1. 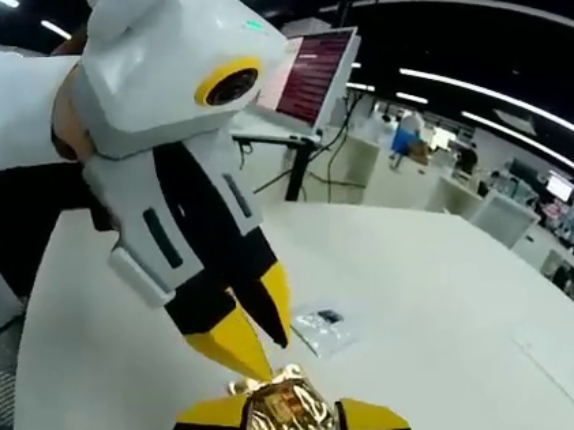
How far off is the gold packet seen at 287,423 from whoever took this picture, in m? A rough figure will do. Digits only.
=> 0.16
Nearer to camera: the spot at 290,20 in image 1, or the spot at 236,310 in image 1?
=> spot at 236,310 in image 1
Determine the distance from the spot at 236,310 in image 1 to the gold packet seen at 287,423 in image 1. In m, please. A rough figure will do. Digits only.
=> 0.11
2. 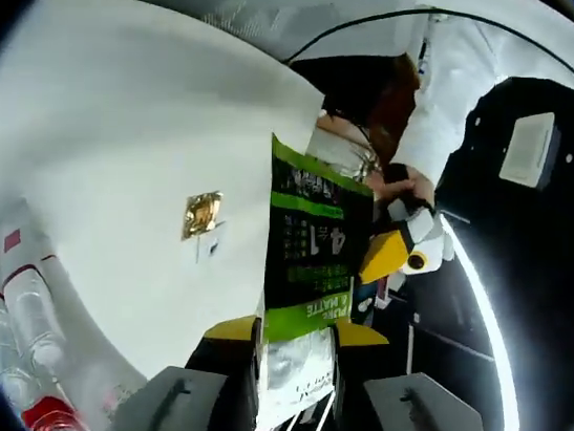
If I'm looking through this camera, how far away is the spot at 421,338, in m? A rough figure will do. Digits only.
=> 2.53
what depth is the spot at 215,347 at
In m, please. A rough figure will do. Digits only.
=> 0.08
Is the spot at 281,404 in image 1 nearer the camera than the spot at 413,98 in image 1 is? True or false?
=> true
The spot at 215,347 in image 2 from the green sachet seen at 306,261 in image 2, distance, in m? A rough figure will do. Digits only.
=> 0.06
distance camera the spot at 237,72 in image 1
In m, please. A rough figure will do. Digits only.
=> 0.09
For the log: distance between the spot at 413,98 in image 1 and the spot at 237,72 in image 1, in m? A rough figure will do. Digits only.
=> 5.82
